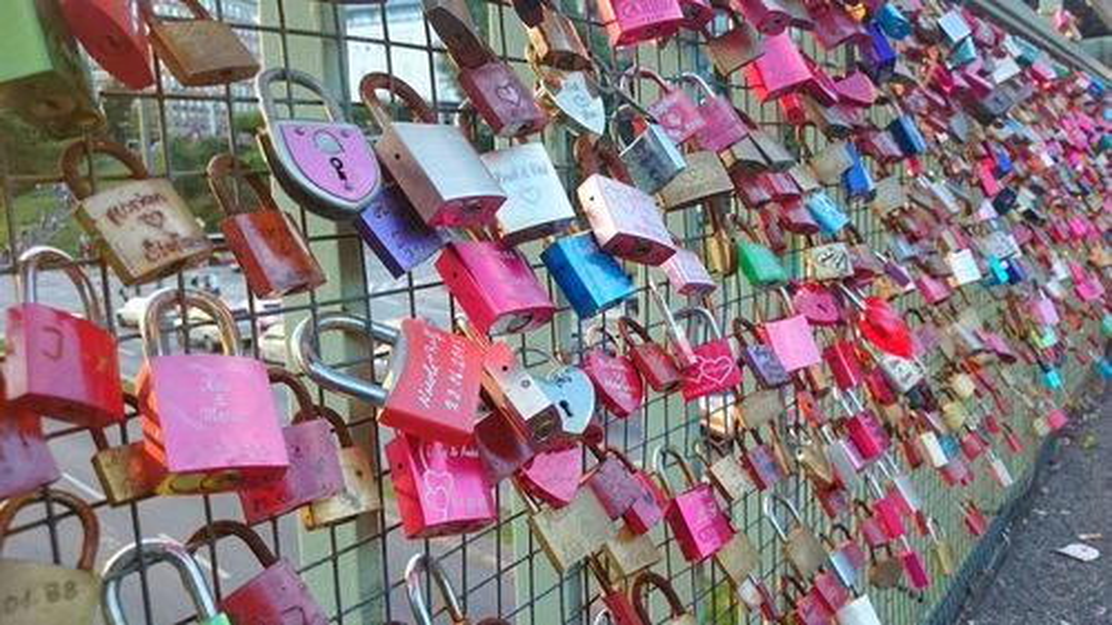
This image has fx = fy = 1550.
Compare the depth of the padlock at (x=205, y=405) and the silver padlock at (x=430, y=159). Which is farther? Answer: the silver padlock
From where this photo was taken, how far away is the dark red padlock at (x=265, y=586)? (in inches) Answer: 21.4 in
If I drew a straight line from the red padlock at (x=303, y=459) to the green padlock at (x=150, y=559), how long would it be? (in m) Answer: 0.064 m
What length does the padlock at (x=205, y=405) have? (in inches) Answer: 2.7 in
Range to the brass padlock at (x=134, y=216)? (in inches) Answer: 19.9 in
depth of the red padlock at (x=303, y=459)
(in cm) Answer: 56.1 cm
